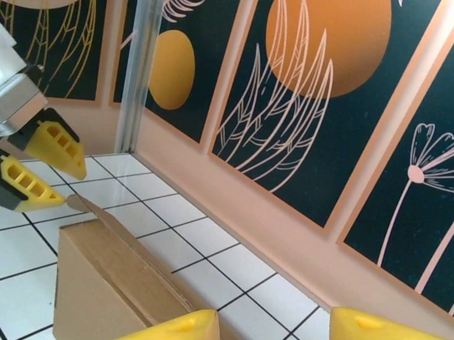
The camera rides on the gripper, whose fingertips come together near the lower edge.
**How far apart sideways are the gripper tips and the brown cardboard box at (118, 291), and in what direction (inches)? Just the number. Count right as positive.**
-5.1

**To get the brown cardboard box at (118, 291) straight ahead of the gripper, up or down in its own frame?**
down

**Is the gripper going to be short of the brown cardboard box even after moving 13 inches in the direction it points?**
No.

